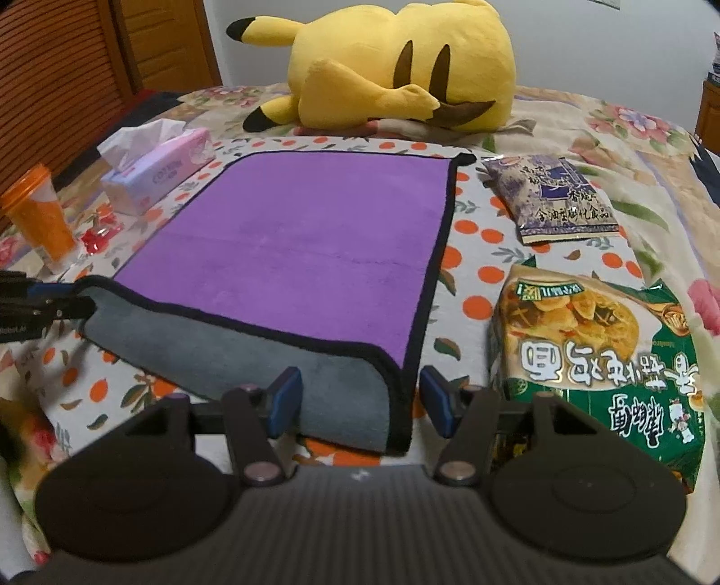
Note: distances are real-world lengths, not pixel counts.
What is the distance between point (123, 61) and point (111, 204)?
659 mm

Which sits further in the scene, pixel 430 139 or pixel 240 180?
pixel 430 139

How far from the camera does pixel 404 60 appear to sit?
0.393 m

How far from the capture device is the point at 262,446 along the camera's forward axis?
6.5 cm

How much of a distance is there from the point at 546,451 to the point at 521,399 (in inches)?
3.07

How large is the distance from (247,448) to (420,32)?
0.524 metres

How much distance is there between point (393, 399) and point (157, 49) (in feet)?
6.021

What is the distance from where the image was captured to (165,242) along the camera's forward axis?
11.46 inches

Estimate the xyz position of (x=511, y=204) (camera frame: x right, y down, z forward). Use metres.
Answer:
(0.135, -0.081, 0.271)

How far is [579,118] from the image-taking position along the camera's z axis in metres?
0.506

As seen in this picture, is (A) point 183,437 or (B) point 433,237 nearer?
(A) point 183,437

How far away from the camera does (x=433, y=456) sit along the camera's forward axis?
146mm

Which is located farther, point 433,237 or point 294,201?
point 294,201

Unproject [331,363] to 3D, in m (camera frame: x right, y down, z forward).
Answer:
(-0.015, 0.035, 0.168)

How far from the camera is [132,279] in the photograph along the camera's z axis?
0.845 feet

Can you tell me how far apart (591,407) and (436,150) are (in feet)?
1.137

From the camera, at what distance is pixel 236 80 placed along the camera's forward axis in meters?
1.543

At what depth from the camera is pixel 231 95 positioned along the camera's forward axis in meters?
0.755

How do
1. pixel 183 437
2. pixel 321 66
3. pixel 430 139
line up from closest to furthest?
pixel 183 437 → pixel 321 66 → pixel 430 139

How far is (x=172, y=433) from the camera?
65mm

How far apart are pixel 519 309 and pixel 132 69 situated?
42.64 inches

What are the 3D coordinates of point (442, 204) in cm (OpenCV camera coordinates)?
(7.3, -8.2, 28.7)

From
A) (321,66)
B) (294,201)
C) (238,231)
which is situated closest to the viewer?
(238,231)
